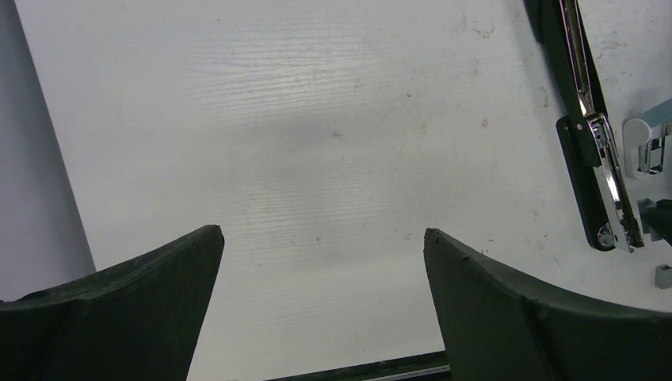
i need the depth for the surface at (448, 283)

0.117 m

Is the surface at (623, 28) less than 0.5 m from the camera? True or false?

True

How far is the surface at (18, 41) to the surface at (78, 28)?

0.045 m

